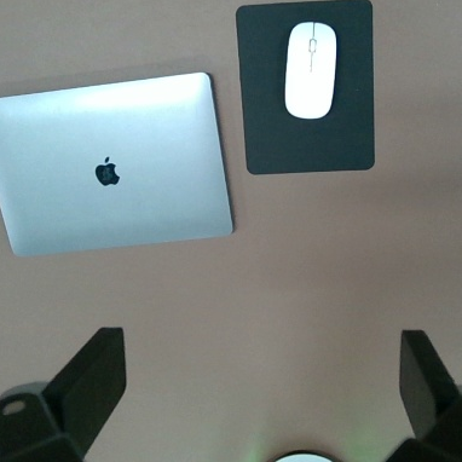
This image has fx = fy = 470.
left or right to line up w/ the mouse? Tell me briefly.
Answer:
Right for the mouse.
What is the depth gap between the gripper fingertips and the mouse, along the approach direction only? (Unit: inches) Answer in a sentence.
Answer:
I'd say 16.3 inches.
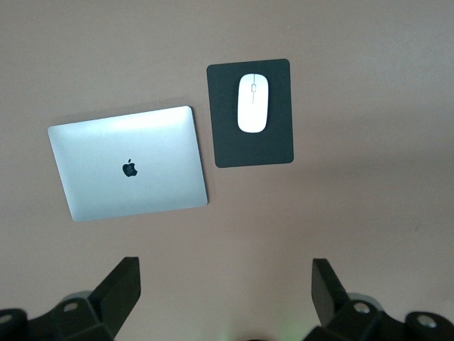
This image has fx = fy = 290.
left or right to line up w/ the mouse? Tell me briefly.
Answer:
Right for the mouse.
What is the depth gap between the gripper fingertips and the mouse, along the approach direction only? (Unit: inches) Answer in a sentence.
Answer:
I'd say 16.9 inches.
